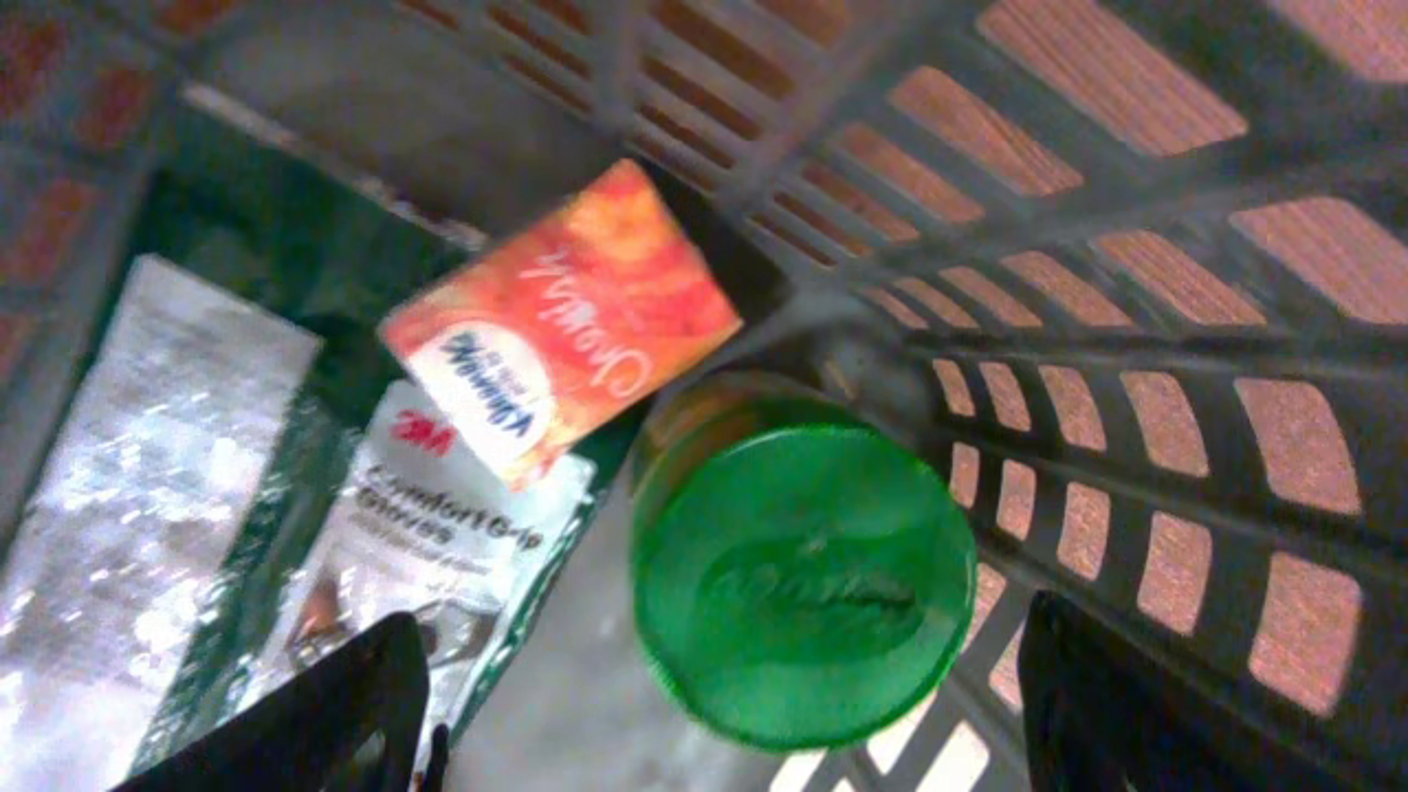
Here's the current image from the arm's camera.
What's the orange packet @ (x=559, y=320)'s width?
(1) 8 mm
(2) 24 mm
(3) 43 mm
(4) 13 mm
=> (3)
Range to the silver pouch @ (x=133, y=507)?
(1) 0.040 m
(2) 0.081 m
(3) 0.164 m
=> (3)
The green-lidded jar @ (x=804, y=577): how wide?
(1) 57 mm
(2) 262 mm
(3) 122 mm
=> (1)
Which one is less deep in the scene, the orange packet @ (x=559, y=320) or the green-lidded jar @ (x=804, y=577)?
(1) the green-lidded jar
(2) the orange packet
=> (1)
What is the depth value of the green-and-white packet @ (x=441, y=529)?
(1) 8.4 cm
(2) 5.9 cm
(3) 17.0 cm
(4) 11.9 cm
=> (3)
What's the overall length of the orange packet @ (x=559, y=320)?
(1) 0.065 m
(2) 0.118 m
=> (1)
